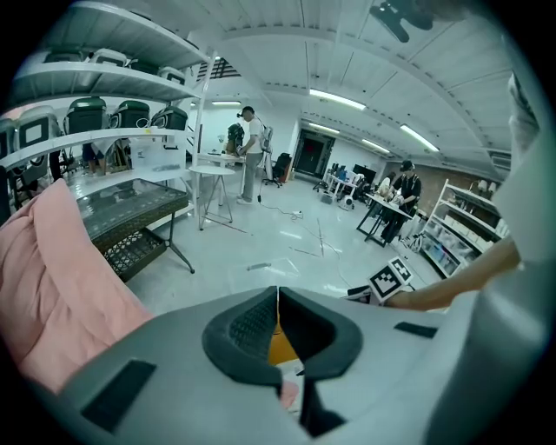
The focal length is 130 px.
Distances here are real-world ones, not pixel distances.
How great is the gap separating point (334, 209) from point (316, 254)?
238.1 cm

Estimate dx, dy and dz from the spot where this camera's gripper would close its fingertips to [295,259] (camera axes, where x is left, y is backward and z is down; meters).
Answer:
(-0.188, -1.289, 0.366)

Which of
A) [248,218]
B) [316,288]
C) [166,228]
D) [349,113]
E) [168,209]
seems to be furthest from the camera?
[349,113]

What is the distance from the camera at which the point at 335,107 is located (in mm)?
3040

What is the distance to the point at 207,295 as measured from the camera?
31.61 inches

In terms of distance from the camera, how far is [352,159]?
4896 mm

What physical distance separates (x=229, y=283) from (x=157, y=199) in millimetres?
777

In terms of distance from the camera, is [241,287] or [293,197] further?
[293,197]

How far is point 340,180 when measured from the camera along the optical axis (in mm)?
3683

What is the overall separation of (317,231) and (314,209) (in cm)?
104.1

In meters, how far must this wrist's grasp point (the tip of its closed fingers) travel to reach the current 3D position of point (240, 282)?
1.029

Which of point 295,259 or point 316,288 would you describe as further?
point 295,259

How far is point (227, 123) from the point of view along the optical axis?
4.062 meters

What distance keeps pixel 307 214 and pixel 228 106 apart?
495.4 cm

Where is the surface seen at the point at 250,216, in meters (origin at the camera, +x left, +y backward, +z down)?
(0.426, -2.025, -0.070)

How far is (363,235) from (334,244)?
1.062m

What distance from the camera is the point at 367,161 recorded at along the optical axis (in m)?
4.798

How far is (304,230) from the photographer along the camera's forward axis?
2.021 metres

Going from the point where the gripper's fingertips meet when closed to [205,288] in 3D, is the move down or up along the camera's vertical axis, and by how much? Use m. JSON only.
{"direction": "down", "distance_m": 0.454}

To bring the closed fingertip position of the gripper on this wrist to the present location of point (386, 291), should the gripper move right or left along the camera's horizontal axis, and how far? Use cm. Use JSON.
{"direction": "right", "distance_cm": 21.1}

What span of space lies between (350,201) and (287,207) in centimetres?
229.4

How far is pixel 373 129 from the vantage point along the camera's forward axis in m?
3.458

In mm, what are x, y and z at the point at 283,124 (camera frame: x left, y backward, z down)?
(-203, -4025, -3418)

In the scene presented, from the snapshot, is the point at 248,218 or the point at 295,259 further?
the point at 248,218

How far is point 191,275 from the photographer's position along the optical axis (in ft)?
2.952

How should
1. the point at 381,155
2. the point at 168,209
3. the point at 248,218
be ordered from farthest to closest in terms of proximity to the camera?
the point at 381,155
the point at 248,218
the point at 168,209

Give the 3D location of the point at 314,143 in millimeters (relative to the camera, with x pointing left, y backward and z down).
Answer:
(-1522, -4962, -3269)
